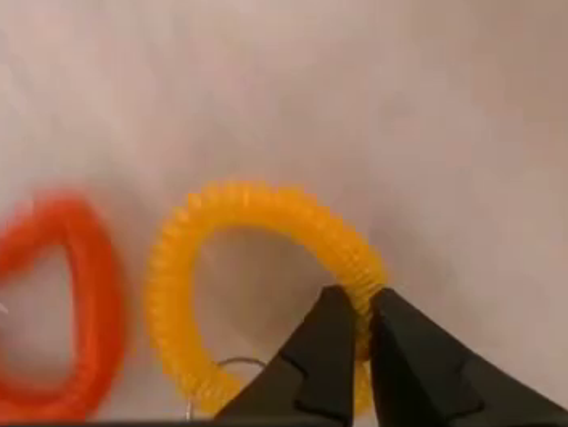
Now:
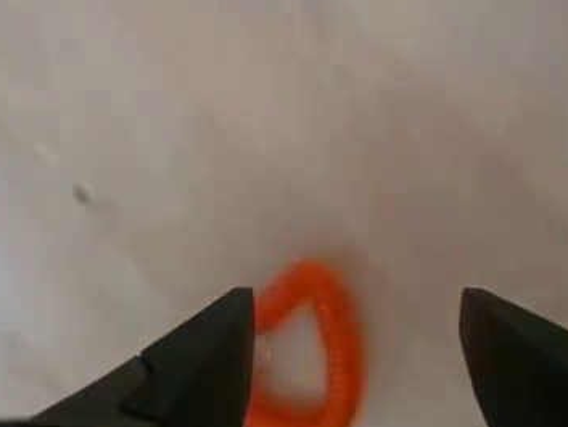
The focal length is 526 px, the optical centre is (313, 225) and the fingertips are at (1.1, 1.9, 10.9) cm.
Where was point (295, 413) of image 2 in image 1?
[22, 384]
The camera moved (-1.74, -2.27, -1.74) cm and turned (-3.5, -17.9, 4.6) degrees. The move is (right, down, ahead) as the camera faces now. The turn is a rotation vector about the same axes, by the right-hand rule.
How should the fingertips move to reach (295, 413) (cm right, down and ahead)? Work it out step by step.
Same point in image 1: (22, 384)
Lens distortion: small
Without the rotation = (22, 384) rotated by (3.5, 17.9, -4.6) degrees = (223, 349)
Disparity in x = 223 − 295 = -72 px
Pixels from centre = 223 − 313 = -90 px
Depth = (focal length × move right − pixels from centre × move ahead) / disparity = (526 × (-1.74) − (-90) × (-1.74)) / (-72) = (-915.24 − 156.6) / (-72) = -1071.84 / (-72) = 14.9 cm
Right of the camera = (x − centre x) × depth / focal length = (295 − 313) × 14.9 / 526 = -0.5 cm
Down from the camera = (y − centre y) × depth / focal length = (413 − 225) × 14.9 / 526 = 5.3 cm
From the fingertips = (right, down, depth) − fingertips = (-0.5, 5.3, 14.9) − (1.1, 1.9, 10.9) = (-1.6, 3.4, 4.0) cm
Is that point where the fingertips would close? no
